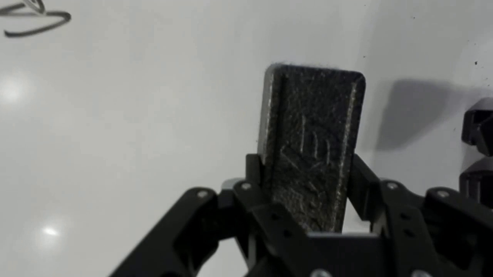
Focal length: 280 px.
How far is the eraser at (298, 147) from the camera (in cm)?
15.0
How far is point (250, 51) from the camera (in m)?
0.23
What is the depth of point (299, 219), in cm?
15.9
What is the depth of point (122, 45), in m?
0.22
